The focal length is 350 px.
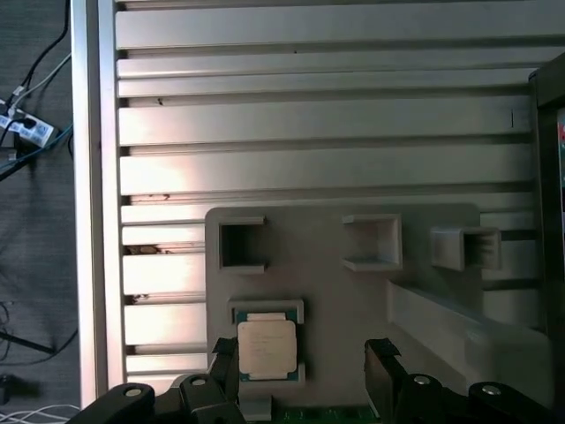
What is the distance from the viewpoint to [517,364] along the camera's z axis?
0.439ft

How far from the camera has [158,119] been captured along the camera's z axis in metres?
0.28

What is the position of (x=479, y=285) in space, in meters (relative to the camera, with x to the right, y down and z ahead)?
(0.157, 0.055, 0.276)

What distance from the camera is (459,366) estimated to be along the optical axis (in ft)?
0.51

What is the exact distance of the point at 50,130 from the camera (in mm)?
1087

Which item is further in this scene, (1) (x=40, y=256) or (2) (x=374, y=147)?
(1) (x=40, y=256)

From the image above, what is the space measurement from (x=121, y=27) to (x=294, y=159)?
0.18 meters

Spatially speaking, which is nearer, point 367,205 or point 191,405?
point 191,405

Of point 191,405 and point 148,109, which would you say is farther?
point 148,109

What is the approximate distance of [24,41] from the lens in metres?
1.12

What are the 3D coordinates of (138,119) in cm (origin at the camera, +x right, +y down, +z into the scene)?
(-11.6, -7.8, 28.0)

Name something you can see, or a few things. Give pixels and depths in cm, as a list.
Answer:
- cpu [266,345]: 25.5 cm
- slatted aluminium table [309,124]: 28.2 cm

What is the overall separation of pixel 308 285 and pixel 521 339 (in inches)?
6.11

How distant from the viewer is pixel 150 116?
0.28m

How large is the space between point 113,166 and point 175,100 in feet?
0.24

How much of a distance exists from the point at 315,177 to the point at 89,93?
19.4cm

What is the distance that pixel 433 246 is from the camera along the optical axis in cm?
27.1

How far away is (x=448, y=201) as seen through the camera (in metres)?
0.28
